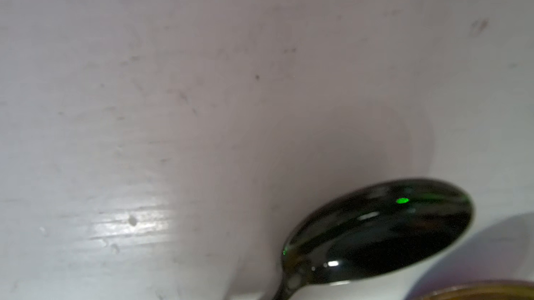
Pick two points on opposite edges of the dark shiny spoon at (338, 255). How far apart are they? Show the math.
True span ≈ 2.3 cm
Edges: (315, 211), (351, 280)
Span in pixels = sqrt((351 - 315)^2 + (280 - 211)^2) = 78 px
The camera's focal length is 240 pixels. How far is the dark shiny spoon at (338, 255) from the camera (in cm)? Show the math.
Depth = focal length * true span / span in pixels = 240 * 2.3 / 78 = 7.1 cm
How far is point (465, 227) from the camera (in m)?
0.070
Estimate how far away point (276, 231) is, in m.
0.069
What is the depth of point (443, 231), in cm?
6.8
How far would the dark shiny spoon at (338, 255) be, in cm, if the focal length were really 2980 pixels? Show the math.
Depth = focal length * true span / span in pixels = 2980 * 2.3 / 78 = 87.9 cm
